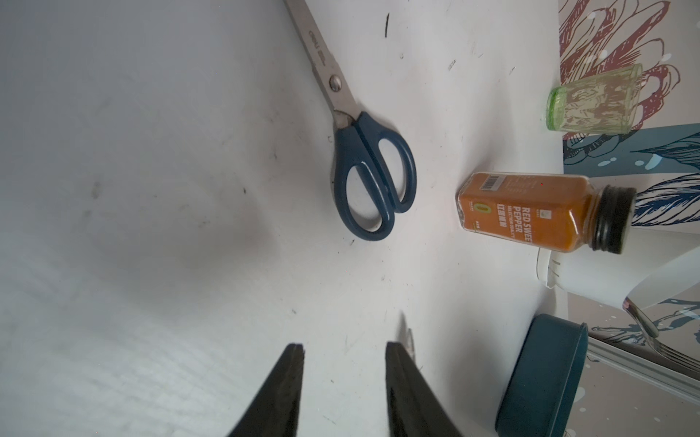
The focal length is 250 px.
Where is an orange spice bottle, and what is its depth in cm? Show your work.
Pixel: (550, 211)
Opposite edges: (536, 245), (550, 175)
Apparent size = sqrt((550 - 536)^2 + (245 - 175)^2) = 71 px
True size ≈ 5.2 cm
Depth = focal length * true size / apparent size = 250 * 5.2 / 71 = 18.3 cm
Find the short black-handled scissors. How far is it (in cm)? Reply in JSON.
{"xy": [361, 132], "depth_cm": 14.2}
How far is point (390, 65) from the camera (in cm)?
15.8
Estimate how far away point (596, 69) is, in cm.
36.4
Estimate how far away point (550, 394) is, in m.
0.381
